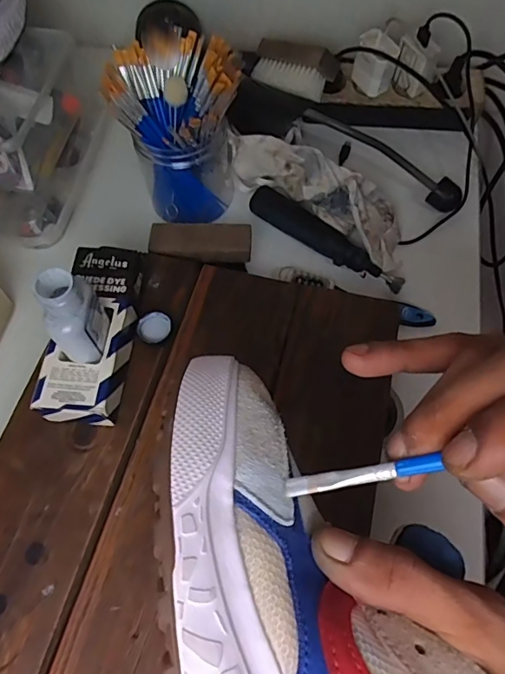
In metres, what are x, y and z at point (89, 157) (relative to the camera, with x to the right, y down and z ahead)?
(-0.181, -0.199, 0.543)

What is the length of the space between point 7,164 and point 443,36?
1.472ft

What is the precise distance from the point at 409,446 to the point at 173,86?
1.327ft

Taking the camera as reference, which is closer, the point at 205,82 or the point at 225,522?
the point at 225,522

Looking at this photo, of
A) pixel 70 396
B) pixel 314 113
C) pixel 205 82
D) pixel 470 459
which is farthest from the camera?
pixel 314 113

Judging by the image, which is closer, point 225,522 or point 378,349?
point 225,522

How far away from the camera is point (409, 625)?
0.170 metres

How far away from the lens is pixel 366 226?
477 mm

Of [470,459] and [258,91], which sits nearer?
[470,459]

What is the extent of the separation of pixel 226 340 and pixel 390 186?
0.278m

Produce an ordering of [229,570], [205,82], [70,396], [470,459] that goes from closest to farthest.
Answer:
[470,459]
[229,570]
[70,396]
[205,82]

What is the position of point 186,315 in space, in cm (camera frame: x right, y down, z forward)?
(-5.6, -1.8, 41.9)

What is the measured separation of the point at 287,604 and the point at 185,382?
8.7cm

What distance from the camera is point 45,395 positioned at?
351 millimetres

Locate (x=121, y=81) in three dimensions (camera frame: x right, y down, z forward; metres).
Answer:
(-0.113, -0.220, 0.419)

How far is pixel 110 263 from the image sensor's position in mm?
401

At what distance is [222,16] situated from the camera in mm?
627

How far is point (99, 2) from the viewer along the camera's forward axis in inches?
24.34

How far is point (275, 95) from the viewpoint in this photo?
0.542 metres

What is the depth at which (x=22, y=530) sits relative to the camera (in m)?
0.345

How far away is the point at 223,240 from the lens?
459 millimetres

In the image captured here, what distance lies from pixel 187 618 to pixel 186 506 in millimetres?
32

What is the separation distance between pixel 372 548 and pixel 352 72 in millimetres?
523
